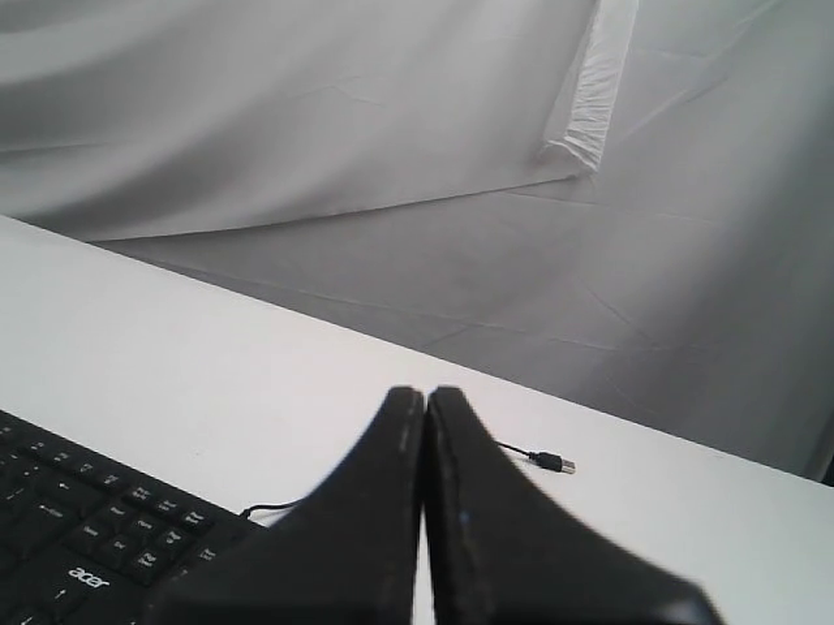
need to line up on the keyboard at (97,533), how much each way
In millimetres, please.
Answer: 174 left; 177 down
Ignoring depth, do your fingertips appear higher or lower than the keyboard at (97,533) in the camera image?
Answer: higher
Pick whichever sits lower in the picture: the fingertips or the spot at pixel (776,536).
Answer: the spot at pixel (776,536)
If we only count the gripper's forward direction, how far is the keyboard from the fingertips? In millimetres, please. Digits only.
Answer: 186
